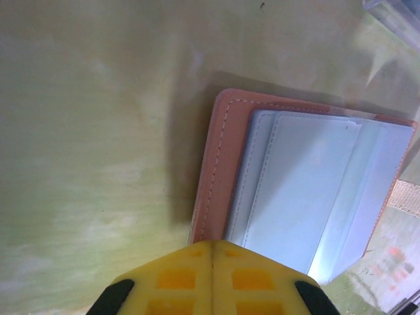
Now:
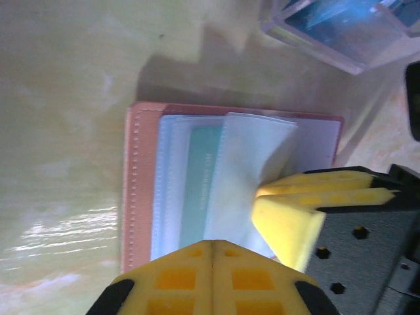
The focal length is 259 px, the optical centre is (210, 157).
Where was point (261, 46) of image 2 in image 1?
[358, 27]
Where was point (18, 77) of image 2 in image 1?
[95, 48]
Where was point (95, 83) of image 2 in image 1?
[183, 62]
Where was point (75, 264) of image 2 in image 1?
hidden
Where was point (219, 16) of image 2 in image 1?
out of view
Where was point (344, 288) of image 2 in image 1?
out of view
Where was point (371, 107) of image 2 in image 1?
out of view
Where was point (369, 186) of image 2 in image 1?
out of view
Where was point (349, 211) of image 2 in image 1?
moved
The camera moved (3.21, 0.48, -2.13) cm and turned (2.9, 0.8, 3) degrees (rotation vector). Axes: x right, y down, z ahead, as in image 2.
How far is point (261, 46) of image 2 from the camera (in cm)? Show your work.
Match in image 1: (358, 27)
Lens distortion: small
With the camera's turn undone = (358, 27) rotated by (-2.9, -0.8, -3) degrees = (343, 37)
Shift in x = 343 − 261 = 82 px
Pixels from centre = 343 − 210 = 133 px
Depth = (focal length × move right − pixels from centre × move ahead) / shift = (259 × 3.21 − 133 × (-2.13)) / 82 = (831.39 − (-283.29)) / 82 = 1114.68 / 82 = 13.6 cm
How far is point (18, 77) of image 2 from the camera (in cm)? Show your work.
Match in image 1: (95, 48)
Lens distortion: small
With the camera's turn undone = (95, 48) rotated by (-2.9, -0.8, -3) degrees = (88, 69)
Shift in x = 88 − 18 = 70 px
Pixels from centre = 88 − 210 = -122 px
Depth = (focal length × move right − pixels from centre × move ahead) / shift = (259 × 3.21 − (-122) × (-2.13)) / 70 = (831.39 − 259.86) / 70 = 571.53 / 70 = 8.2 cm
